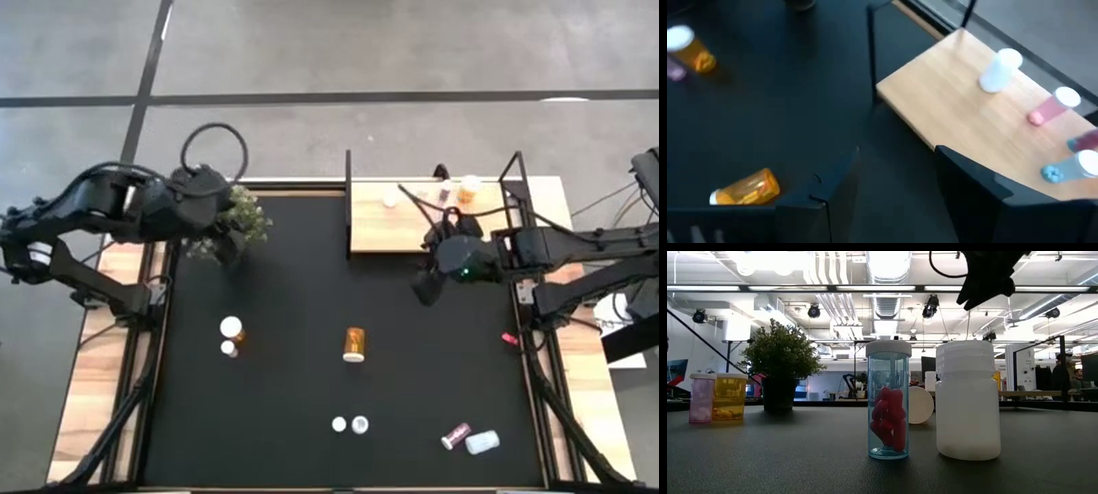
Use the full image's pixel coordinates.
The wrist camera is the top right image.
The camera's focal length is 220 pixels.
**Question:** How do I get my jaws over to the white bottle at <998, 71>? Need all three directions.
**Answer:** Right 0.144 m, up 0.015 m, forward 0.198 m

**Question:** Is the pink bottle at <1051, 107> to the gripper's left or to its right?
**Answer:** Right

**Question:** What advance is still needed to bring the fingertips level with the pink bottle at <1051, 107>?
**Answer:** 0.161 m

